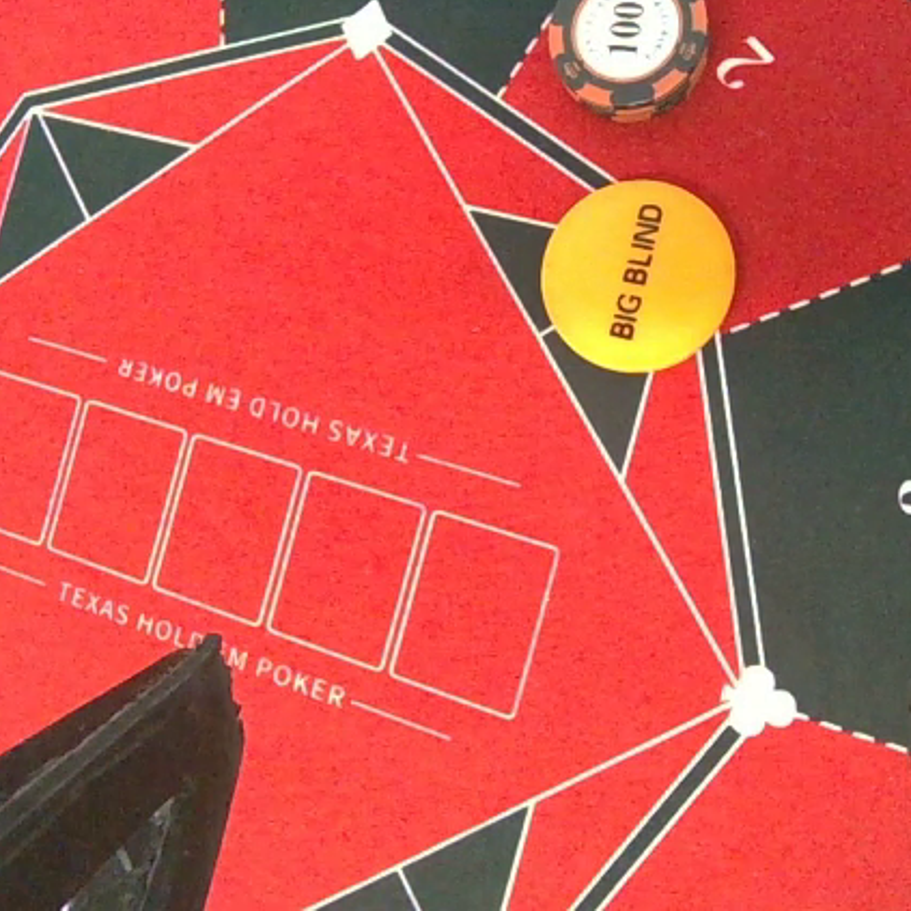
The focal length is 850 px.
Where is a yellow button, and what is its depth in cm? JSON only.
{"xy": [640, 255], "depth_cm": 21.1}
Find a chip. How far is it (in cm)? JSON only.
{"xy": [627, 33], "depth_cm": 20.9}
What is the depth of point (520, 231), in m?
0.22
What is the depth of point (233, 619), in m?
0.23
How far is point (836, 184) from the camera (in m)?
0.21
